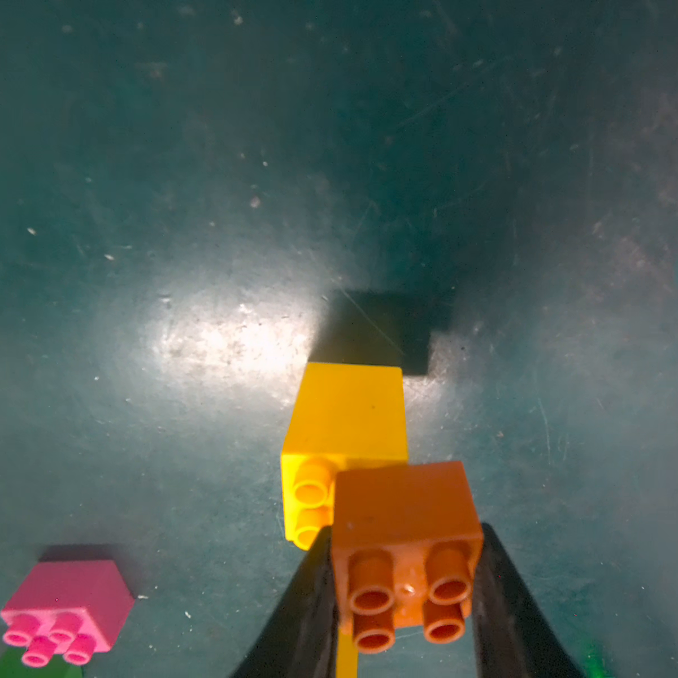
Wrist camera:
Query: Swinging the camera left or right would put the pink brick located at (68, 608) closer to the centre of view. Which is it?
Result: left
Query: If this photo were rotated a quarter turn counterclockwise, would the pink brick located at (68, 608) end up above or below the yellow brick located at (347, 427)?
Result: below
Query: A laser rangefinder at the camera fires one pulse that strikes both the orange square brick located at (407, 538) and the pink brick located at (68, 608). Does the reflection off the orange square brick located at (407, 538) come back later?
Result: no
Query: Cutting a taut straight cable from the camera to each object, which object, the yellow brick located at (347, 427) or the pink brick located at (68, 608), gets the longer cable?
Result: the pink brick
